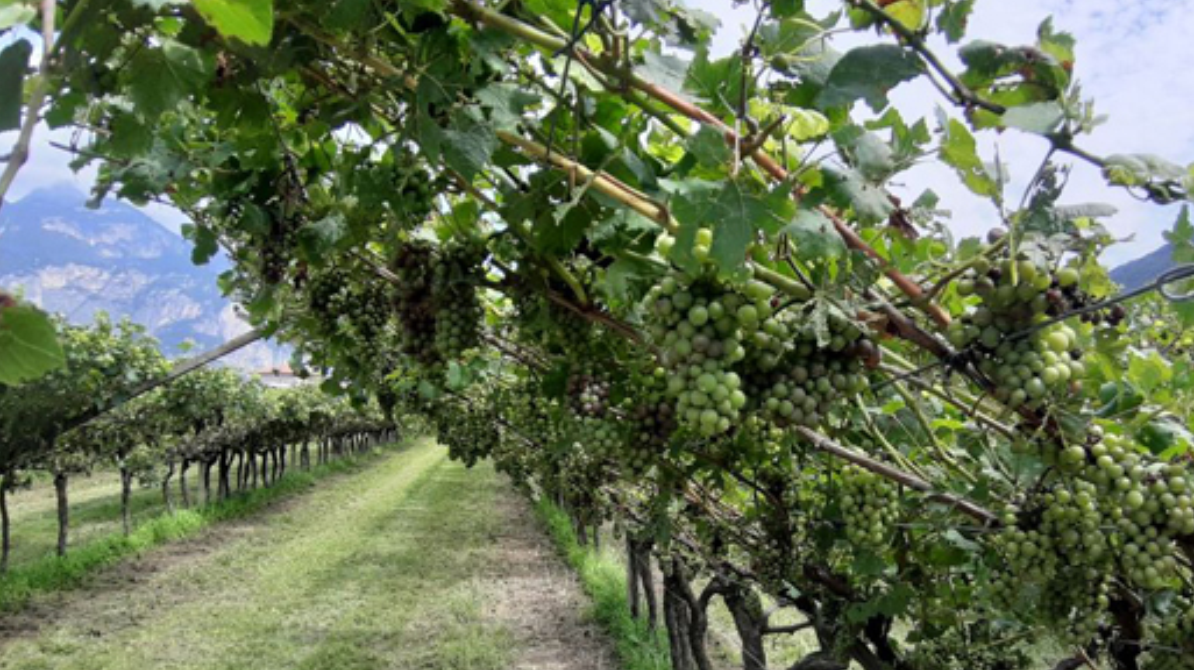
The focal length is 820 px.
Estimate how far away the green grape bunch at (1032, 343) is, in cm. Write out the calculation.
Edge pixels: (1024, 257), (1024, 411)
True size: about 25.4 cm
Apparent size = 411 - 257 = 154 px
Distance from the camera = focal length * true size / apparent size = 820 * 25.4 / 154 = 135.2 cm
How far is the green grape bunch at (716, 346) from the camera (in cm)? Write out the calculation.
Edge pixels: (708, 278), (708, 439)
True size: about 26.7 cm
Apparent size = 439 - 278 = 161 px
Distance from the camera = focal length * true size / apparent size = 820 * 26.7 / 161 = 136.0 cm
